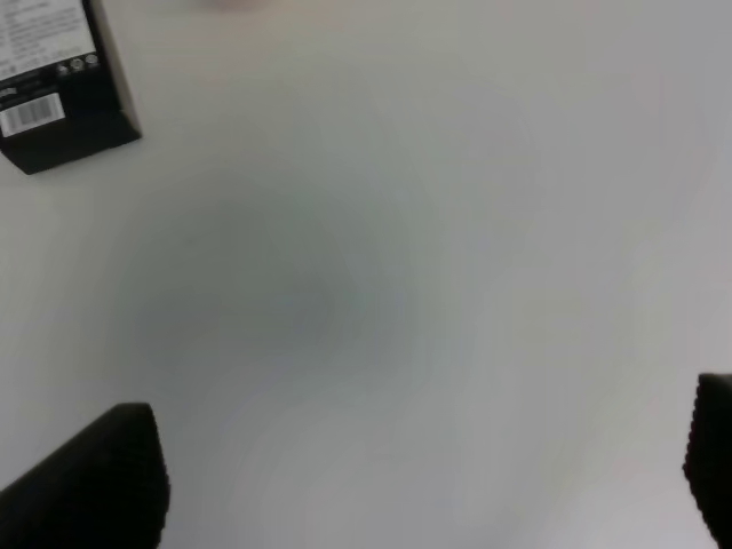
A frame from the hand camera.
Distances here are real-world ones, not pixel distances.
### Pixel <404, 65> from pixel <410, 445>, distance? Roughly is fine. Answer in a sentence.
I get 208 mm.

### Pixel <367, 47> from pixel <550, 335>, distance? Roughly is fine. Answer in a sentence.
I get 191 mm.

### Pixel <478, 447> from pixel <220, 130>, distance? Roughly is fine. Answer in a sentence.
I get 225 mm.

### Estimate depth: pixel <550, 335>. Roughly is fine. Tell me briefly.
Somewhere near 350 mm.

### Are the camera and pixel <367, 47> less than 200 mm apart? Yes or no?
No

